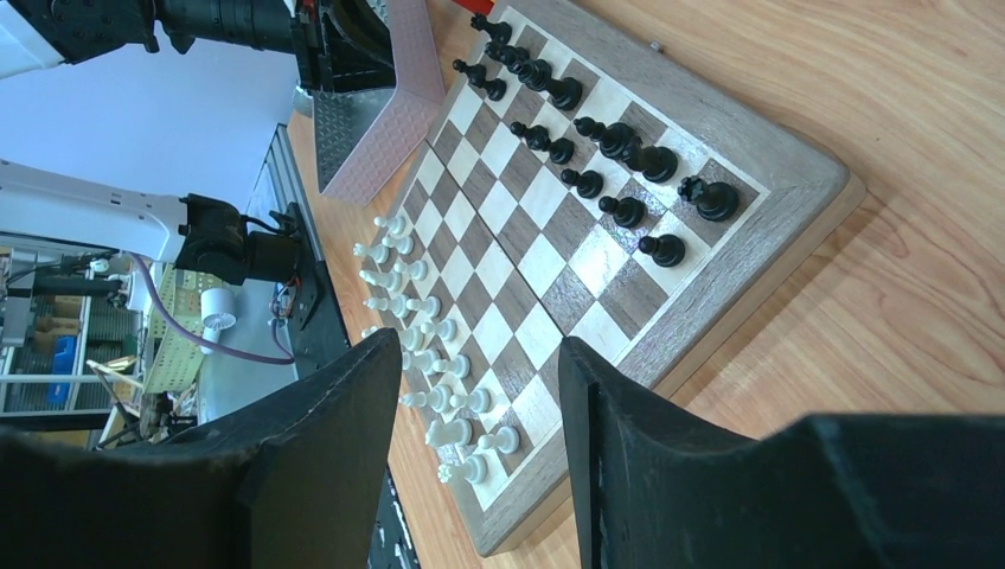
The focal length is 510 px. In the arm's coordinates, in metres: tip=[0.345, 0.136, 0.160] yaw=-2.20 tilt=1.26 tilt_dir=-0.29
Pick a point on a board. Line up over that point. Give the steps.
Board: at (654, 314)
Where the gripper would land: (684, 364)
Gap right in the picture ≈ -0.010 m
Gap up in the picture ≈ 0.025 m
Picture right, in the arm's axes = (cos(yaw), sin(yaw)) = (cos(-2.20), sin(-2.20)) = (-0.589, -0.808)
Picture up, in the arm's axes = (-sin(yaw), cos(yaw)) = (0.808, -0.589)
Move = gap right * picture right + gap up * picture up = -0.010 * (-0.589, -0.808) + 0.025 * (0.808, -0.589) = (0.026, -0.007) m
Target = tip + move = (0.345, 0.136) + (0.026, -0.007) = (0.371, 0.129) m
Distance to move = sqrt(0.026^2 + (-0.007)^2) = 0.027 m
Already lined up (within 0.02 m)? 0.027 >= 0.02, so no
